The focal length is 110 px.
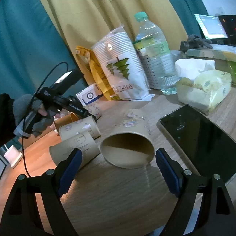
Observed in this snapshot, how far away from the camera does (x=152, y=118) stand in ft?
0.78

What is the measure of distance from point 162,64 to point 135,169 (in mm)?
245

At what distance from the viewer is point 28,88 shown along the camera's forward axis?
47.6 centimetres

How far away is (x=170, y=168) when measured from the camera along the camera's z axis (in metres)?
0.08

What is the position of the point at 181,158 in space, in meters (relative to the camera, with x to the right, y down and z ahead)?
(0.088, 0.057, 0.132)

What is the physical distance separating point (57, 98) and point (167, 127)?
225 mm

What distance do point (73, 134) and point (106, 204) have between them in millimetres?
163

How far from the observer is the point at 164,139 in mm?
174

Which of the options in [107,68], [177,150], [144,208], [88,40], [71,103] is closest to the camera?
[144,208]

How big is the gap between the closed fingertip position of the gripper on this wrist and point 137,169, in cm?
5.3

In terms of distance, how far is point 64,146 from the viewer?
17.7cm

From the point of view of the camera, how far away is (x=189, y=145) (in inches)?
5.08

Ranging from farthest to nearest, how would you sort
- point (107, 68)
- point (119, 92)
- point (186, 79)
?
point (119, 92) > point (107, 68) > point (186, 79)

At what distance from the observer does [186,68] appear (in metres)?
0.18

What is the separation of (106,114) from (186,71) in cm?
26.8

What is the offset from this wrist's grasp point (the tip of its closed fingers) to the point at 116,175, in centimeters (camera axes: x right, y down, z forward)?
(-0.4, 5.2, 3.2)

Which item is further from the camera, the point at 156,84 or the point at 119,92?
the point at 119,92

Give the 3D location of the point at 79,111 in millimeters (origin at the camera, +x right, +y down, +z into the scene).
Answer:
(-88, -16, 244)

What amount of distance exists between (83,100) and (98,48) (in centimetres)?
28.0

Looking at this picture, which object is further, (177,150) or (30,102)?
(30,102)

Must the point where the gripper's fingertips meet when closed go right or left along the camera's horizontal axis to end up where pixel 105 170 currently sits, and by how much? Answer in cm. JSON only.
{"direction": "left", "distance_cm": 2.4}

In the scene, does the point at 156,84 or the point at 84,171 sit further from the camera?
the point at 156,84

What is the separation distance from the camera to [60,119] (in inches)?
13.16

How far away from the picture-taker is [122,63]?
283 mm

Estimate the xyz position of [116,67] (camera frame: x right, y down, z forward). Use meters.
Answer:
(-0.006, -0.148, 0.307)

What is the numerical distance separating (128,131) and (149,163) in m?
0.07

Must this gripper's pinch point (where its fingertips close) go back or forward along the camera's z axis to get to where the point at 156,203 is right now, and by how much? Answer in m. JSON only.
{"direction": "back", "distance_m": 0.030}
